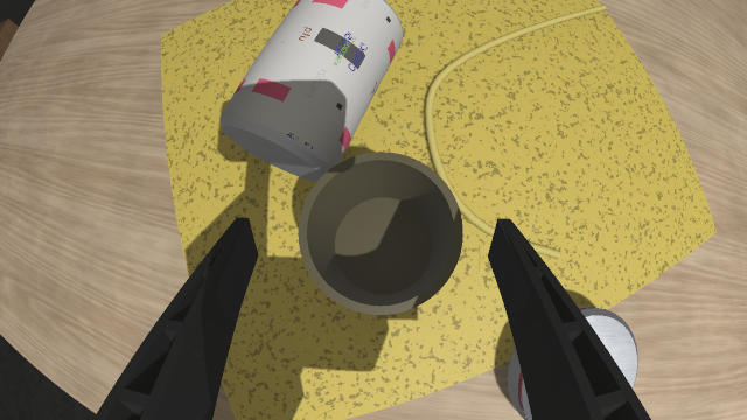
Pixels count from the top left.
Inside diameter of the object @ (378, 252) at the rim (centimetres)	6.3
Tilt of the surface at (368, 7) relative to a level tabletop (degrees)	33
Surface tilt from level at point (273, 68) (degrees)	10
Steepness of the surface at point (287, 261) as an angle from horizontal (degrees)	0
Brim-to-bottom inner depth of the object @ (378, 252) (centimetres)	6.3
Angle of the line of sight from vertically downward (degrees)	12
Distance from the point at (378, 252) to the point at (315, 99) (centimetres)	9.6
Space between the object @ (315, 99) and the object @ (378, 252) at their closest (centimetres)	1.1
